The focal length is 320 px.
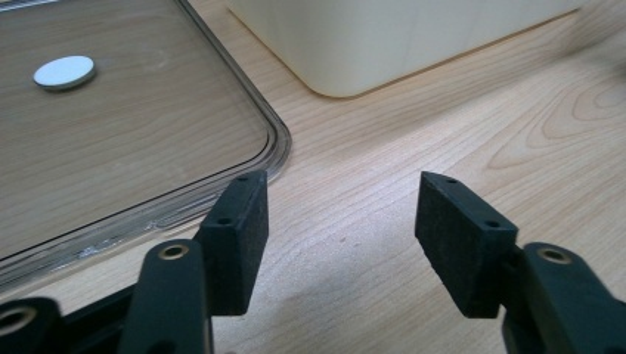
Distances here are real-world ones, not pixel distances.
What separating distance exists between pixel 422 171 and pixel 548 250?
3.9cm

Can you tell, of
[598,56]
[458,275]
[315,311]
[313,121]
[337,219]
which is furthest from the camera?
[598,56]

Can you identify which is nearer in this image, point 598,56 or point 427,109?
point 427,109

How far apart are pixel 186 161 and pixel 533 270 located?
0.505 ft

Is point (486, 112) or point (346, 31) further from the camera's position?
point (486, 112)

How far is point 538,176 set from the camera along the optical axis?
6.37 inches

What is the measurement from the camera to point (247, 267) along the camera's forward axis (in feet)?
0.25

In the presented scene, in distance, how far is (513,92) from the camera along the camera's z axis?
207 mm

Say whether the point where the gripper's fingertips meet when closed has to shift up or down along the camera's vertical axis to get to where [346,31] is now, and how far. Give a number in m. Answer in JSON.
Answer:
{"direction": "up", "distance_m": 0.082}

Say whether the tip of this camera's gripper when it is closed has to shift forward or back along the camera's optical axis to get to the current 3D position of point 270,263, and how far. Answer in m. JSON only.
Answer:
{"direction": "forward", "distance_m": 0.019}

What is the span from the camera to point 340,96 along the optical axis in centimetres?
19.8

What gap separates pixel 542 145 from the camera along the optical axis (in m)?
0.17

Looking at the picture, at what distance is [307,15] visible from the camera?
6.55 inches

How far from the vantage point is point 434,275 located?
0.424ft

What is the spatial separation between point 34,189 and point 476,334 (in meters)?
0.21

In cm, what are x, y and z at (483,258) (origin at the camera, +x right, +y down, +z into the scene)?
(3.7, 1.8, 7.0)

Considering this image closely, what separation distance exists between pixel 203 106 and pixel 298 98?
0.06 meters

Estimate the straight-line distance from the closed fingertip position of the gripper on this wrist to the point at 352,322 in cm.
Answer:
4.7

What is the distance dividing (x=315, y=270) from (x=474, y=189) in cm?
8.9

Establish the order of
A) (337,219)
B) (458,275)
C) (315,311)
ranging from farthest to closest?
(337,219) > (315,311) > (458,275)

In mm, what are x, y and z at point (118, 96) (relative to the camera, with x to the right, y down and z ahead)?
(-123, -51, 202)

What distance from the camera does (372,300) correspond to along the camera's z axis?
12.3cm

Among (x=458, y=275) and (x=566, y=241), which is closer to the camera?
(x=458, y=275)

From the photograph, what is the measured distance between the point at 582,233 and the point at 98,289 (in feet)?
0.67

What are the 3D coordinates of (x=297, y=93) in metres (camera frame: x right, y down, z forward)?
(-0.010, -0.054, 0.205)

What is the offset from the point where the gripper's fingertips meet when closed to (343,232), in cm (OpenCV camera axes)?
(0.4, 1.7, 2.9)

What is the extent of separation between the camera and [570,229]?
0.466 ft
